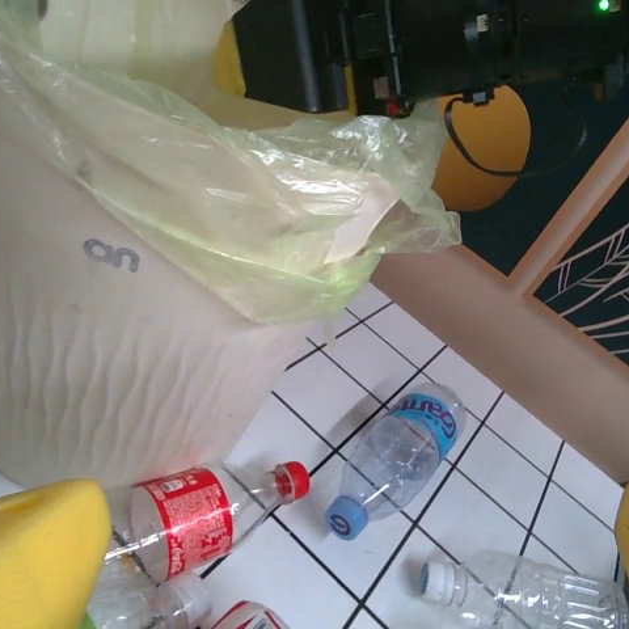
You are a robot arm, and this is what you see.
Q1. Suppose the red-labelled bottle at [186, 519] got nudged directly away from the blue-capped bottle at [404, 452]. Would it move to the right or left in the image? Answer in JSON.
A1. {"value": "left"}

Q2. To line up the gripper with the red-labelled bottle at [186, 519], which way, right or left, should the gripper be moved in the camera's view? Answer in JSON.
A2. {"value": "left"}

